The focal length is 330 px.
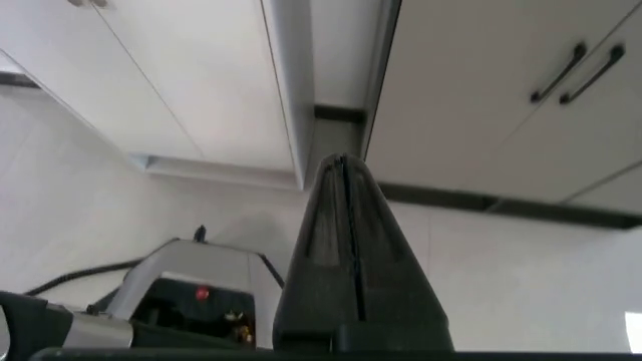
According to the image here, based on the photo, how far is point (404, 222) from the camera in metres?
0.808

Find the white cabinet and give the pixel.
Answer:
(181,69)
